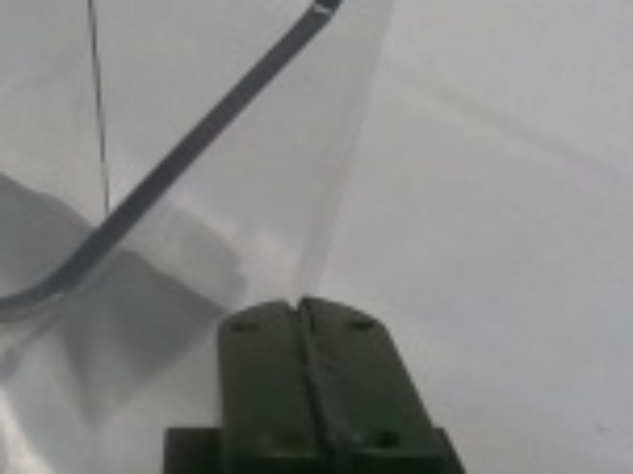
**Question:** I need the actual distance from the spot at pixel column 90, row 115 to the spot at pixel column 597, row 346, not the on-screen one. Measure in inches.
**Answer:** Close to 4.3 inches.

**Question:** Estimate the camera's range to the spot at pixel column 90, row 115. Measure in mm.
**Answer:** That's 189 millimetres.

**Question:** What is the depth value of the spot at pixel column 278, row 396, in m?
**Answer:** Around 0.087 metres.

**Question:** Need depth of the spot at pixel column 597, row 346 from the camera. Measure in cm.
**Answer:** The camera is 16.8 centimetres from the spot at pixel column 597, row 346.

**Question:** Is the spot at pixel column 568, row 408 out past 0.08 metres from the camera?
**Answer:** yes

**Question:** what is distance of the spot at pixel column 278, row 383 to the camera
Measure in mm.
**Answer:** It's roughly 89 millimetres from the lens.

